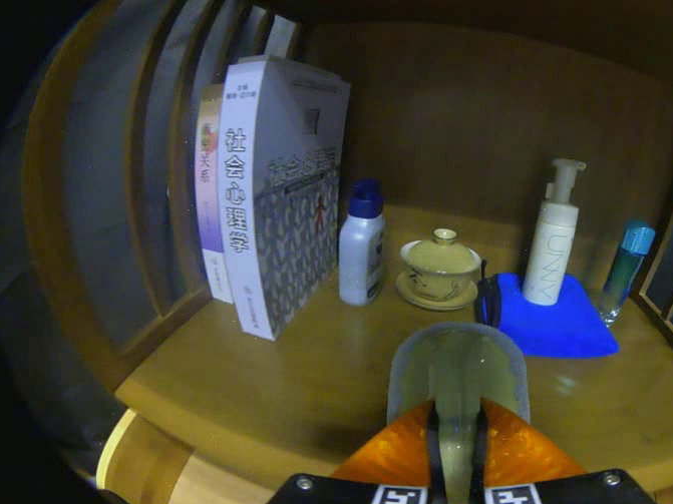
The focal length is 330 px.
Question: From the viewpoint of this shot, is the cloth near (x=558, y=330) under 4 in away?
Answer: No

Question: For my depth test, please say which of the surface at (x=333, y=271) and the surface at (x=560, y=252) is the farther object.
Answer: The surface at (x=333, y=271)

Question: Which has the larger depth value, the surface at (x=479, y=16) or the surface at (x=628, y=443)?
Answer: The surface at (x=479, y=16)

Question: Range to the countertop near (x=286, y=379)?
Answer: ~9.3 in

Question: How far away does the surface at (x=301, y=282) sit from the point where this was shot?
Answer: ~12.7 in

